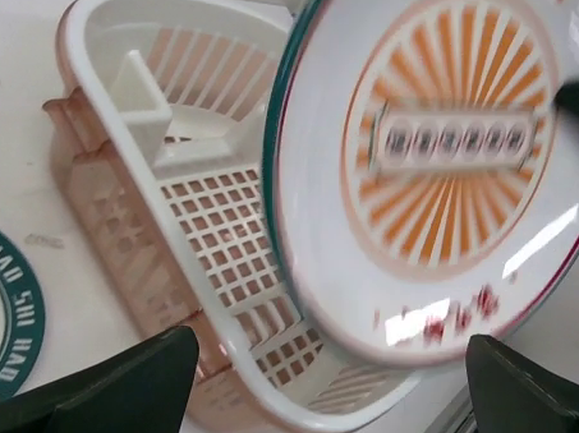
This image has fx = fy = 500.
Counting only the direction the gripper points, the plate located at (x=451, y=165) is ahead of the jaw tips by 10 centimetres.
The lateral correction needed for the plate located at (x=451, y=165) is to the right.
